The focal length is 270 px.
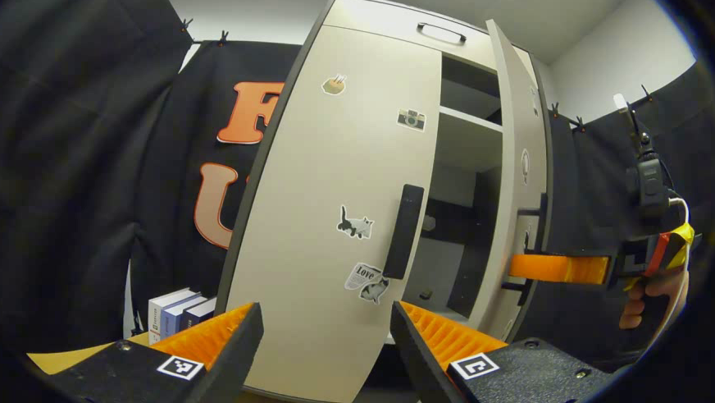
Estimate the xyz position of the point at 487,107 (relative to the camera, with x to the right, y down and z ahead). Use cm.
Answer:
(36.9, -28.3, 62.1)

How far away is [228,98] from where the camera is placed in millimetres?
850

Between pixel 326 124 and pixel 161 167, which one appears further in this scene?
pixel 161 167

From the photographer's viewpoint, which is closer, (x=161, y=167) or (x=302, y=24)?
(x=161, y=167)

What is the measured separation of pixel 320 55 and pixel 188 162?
27.55 inches

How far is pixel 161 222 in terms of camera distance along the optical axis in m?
0.754

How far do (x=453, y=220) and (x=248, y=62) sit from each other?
1.041 meters

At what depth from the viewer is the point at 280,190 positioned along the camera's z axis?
1.203 feet

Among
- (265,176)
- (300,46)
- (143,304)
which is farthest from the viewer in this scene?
(300,46)

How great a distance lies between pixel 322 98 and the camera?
1.297 feet

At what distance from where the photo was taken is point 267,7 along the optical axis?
3.827 ft

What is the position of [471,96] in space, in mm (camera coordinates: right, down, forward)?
(309, -300, 590)

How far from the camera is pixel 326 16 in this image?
42.9cm

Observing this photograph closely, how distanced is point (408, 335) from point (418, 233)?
27.7 cm

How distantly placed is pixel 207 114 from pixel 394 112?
0.794 m

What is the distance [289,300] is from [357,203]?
193 mm

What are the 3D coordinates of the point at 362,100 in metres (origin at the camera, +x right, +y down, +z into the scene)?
(0.012, -0.189, 0.405)

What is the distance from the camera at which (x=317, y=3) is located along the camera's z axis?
124.1cm

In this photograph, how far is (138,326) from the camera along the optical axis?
2.148 feet

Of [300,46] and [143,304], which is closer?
[143,304]

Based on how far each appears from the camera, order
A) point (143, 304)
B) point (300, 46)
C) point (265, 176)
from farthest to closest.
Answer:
point (300, 46)
point (143, 304)
point (265, 176)

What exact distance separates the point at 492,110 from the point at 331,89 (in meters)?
0.485

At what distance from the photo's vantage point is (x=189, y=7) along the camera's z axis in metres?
1.097
